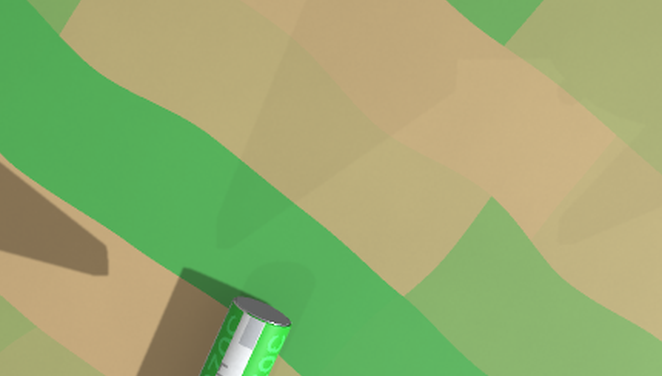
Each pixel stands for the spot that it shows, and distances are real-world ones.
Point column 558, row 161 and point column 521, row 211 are 0.014 m apart.
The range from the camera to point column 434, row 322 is 0.222 m.
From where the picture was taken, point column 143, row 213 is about 0.210 m away.
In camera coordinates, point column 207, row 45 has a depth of 0.205 m.
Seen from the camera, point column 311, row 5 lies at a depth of 0.206 m.
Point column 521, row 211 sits 0.220 m from the camera.
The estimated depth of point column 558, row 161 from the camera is 0.219 m.
